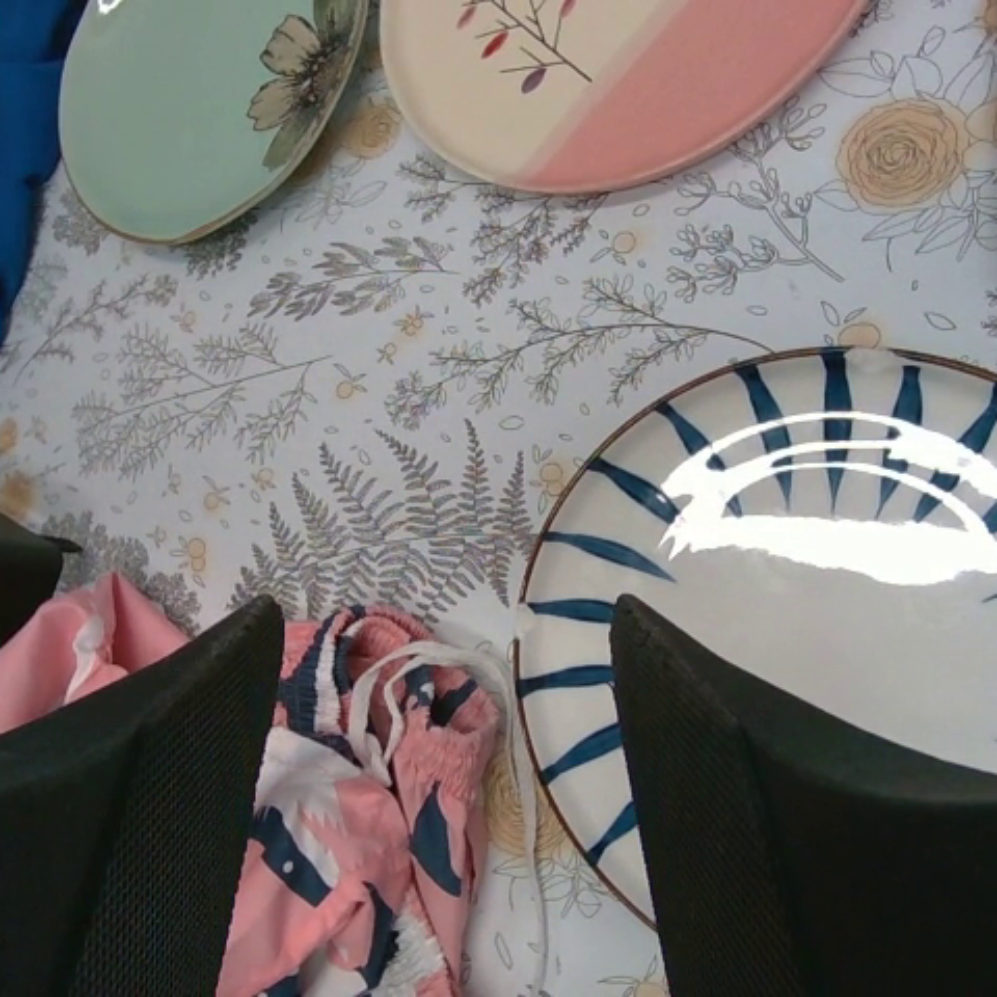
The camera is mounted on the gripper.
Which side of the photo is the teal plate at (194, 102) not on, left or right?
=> right
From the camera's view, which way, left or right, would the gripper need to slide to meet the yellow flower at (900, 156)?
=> right
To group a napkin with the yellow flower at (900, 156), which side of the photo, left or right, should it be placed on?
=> right
